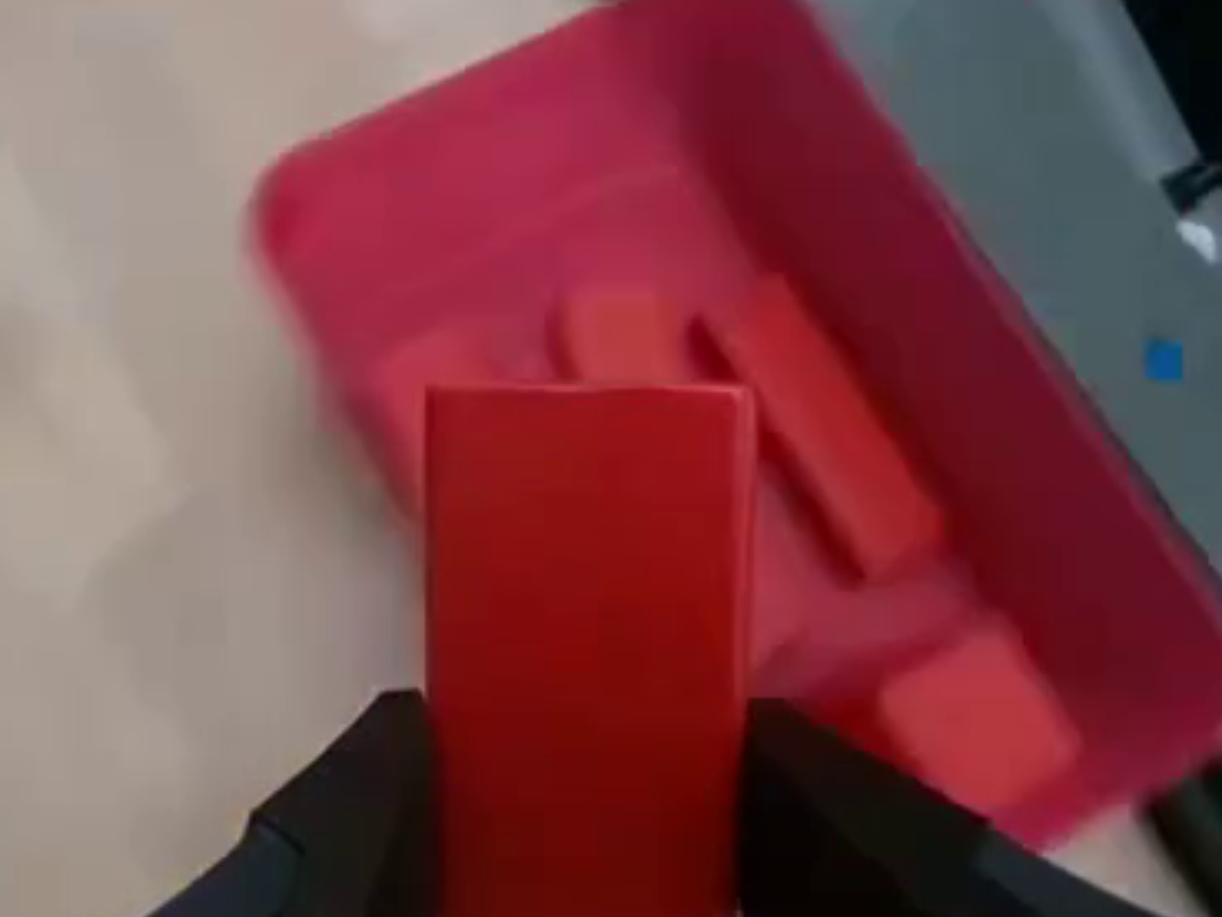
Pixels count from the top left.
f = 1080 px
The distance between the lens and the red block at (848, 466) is 0.25 m.
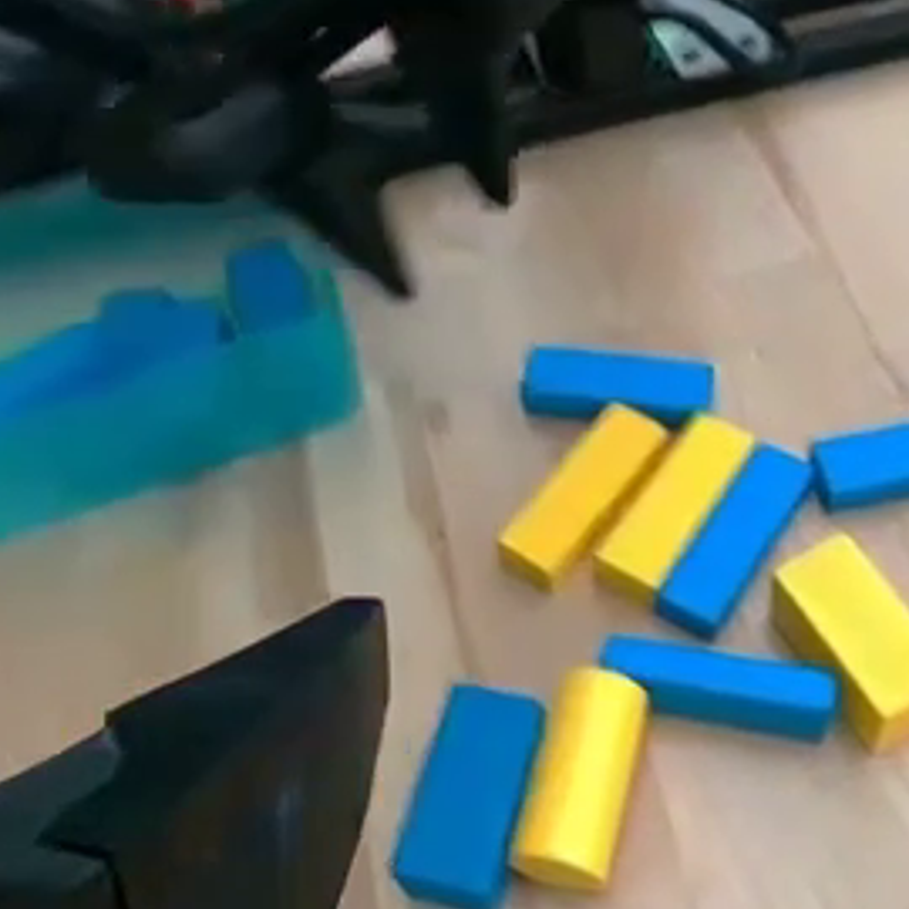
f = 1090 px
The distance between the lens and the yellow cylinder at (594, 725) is 0.34 m.
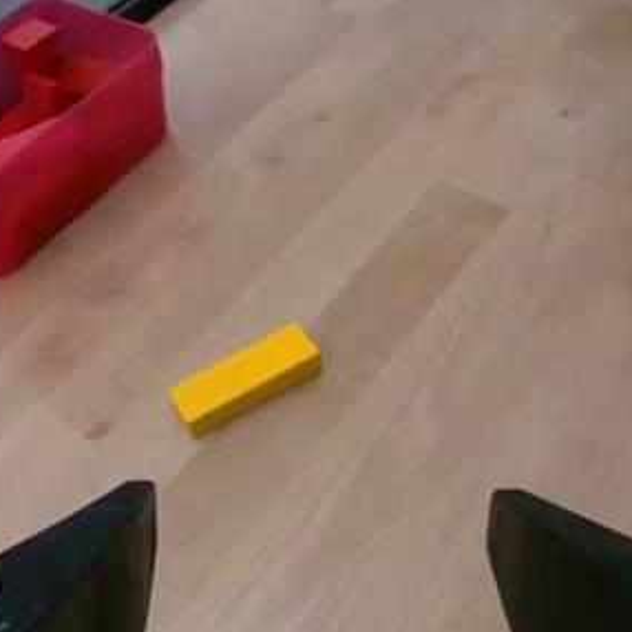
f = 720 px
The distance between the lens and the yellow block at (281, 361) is 0.36 m.
